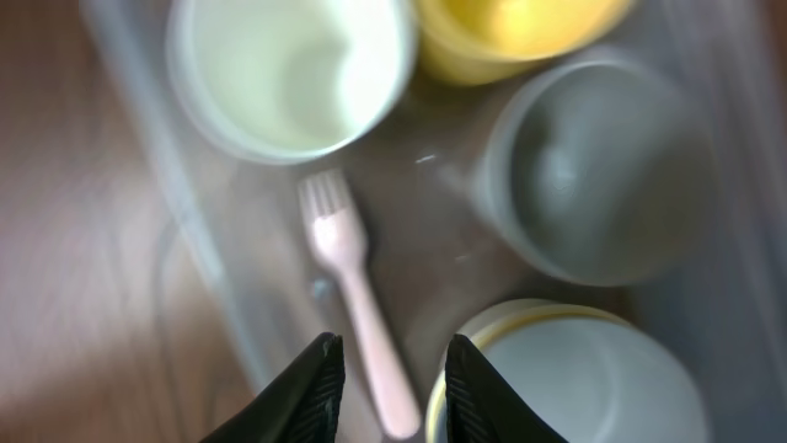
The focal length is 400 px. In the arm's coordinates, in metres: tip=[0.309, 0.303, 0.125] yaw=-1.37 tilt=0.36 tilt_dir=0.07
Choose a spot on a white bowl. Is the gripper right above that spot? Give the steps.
White bowl: at (290, 68)
Going straight down, the gripper lands at: (379, 264)
Error right in the image ≈ -0.032 m
Error up in the image ≈ 0.084 m
Image right, in the arm's axes = (cos(yaw), sin(yaw)) = (cos(-1.37), sin(-1.37)) = (0.199, -0.980)
Image up, in the arm's axes = (-sin(yaw), cos(yaw)) = (0.980, 0.199)
Move = error right × image right + error up × image up = -0.032 × (0.199, -0.980) + 0.084 × (0.980, 0.199) = (0.076, 0.048) m
Goal = tip + move = (0.309, 0.303) + (0.076, 0.048) = (0.385, 0.351) m
Distance to move = √(0.076² + 0.048²) = 0.090 m
Lined up (within 0.02 m)? 0.090 ≥ 0.02, so no
